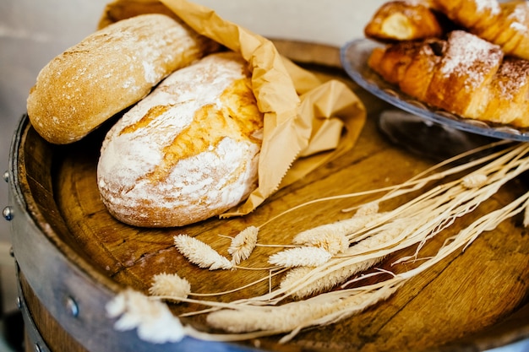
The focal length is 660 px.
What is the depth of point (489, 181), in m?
0.829
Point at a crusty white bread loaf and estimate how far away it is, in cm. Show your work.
Pixel: (108, 73)
Opposite edges: (30, 121), (188, 28)
Size in the image = √((188 - 30)² + (121 - 28)²) = 183 px
Physical size ≈ 21.0 cm
Depth = focal length × physical size / size in the image = 660 × 21.0 / 183 = 75.7 cm
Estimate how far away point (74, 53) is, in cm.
75.9
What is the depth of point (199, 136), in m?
0.747
